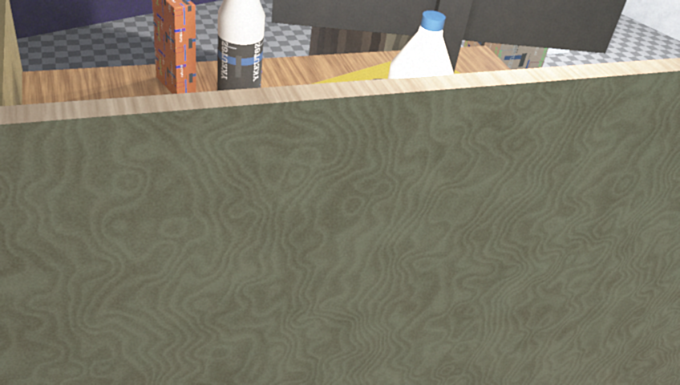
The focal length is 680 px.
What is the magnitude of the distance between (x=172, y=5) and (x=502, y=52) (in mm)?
1581

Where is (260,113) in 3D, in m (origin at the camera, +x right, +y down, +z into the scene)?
(-0.053, -0.053, 0.452)

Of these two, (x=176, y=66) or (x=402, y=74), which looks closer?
(x=402, y=74)

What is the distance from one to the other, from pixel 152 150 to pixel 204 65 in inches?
36.62

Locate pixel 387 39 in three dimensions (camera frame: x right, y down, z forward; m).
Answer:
(0.156, -0.500, 2.216)

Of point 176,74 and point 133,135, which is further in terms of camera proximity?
point 176,74

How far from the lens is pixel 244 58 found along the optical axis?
1118 mm

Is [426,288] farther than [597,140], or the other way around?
[426,288]

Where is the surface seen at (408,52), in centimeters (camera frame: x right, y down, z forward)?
(9.1, -18.6, 90.2)

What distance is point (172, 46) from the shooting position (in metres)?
1.169

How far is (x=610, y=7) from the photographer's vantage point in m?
1.192

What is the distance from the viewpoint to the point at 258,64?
1.145m

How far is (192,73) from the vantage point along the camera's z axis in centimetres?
121.1

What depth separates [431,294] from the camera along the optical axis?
651 mm

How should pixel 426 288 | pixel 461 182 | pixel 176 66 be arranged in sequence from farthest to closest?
1. pixel 176 66
2. pixel 426 288
3. pixel 461 182

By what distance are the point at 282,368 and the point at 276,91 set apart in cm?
29.9

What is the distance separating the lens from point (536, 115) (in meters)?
0.544

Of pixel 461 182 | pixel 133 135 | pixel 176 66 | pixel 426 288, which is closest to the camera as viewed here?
pixel 133 135

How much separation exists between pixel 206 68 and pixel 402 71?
0.548 m

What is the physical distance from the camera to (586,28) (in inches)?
47.82

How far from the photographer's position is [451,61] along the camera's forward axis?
1.213 m

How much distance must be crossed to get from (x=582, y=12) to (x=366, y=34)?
1236 millimetres

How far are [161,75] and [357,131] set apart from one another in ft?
2.794
